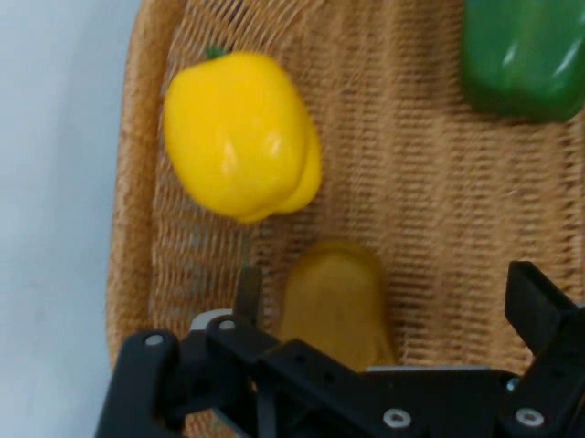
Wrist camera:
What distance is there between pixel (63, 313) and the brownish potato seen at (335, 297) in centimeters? 19.1
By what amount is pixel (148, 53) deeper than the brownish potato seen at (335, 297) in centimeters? 4.1
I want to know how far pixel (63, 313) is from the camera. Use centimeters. 34.1
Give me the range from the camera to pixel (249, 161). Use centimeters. 24.3
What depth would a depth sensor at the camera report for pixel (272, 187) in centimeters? 24.8
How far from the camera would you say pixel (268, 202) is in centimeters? 25.5
